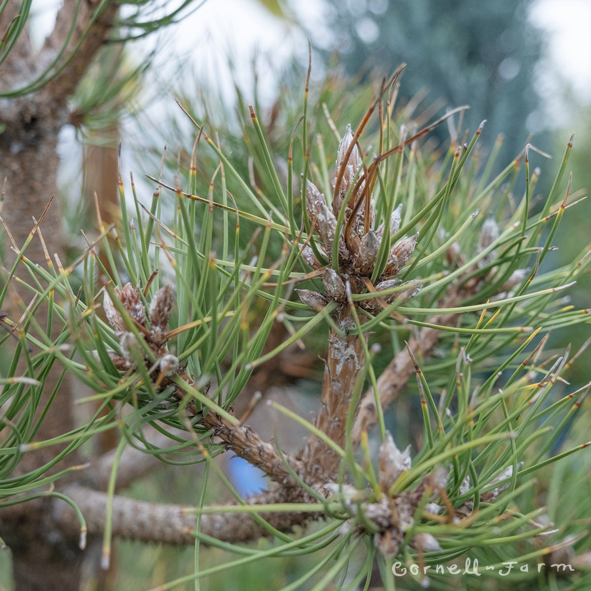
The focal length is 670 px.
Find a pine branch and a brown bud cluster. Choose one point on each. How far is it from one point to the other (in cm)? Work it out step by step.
Pine branch: pixel (177, 518), depth ≈ 30.2 cm
Brown bud cluster: pixel (352, 235), depth ≈ 21.2 cm
Offset across the image ≈ 14.0 cm
Depth offset = 30.2 − 21.2 = 9.0 cm
Total distance = √(offset across the image² + depth offset²) = √(14.0² + 9.0²) = 16.6 cm
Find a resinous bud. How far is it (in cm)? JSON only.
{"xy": [391, 463], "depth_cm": 19.7}
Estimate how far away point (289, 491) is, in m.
0.247
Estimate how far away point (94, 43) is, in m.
0.303
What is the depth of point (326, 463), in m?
0.252
